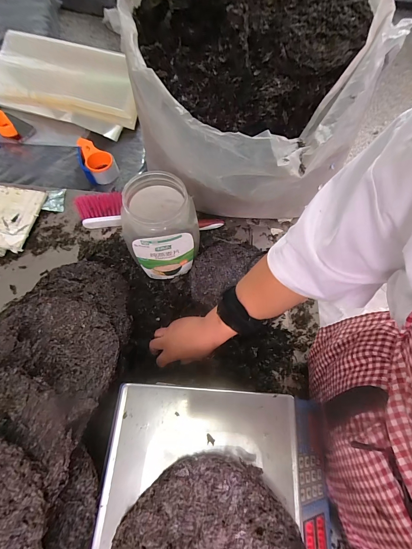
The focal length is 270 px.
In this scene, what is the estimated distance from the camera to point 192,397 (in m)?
0.35

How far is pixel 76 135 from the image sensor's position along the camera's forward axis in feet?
3.06

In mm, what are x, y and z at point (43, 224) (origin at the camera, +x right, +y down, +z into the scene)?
(-407, -124, 687)

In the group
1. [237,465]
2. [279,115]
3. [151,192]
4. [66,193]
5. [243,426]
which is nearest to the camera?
[237,465]

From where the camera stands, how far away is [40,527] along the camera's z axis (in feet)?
0.85

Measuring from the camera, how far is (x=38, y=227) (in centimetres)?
68.2

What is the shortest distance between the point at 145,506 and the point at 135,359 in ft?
0.79

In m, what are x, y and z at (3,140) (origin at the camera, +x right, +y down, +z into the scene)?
(-0.673, -0.445, 0.924)

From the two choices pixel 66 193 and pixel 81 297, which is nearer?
pixel 81 297

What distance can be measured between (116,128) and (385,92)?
7.624ft

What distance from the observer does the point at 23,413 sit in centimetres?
31.3

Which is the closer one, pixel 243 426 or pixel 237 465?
pixel 237 465

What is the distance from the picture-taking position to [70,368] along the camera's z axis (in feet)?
1.22

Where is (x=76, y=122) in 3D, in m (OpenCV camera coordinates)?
(-0.432, -0.506, 0.923)

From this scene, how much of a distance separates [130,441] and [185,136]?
46.1 cm

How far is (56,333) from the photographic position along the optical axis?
1.325 feet

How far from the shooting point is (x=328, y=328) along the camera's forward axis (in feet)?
1.62

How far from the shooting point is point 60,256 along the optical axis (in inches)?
25.71

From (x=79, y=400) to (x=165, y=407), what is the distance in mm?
111

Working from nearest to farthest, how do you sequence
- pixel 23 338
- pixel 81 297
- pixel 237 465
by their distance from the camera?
pixel 237 465
pixel 23 338
pixel 81 297

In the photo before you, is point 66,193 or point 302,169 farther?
point 66,193

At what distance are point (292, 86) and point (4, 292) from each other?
74.8cm

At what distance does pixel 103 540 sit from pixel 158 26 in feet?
2.74
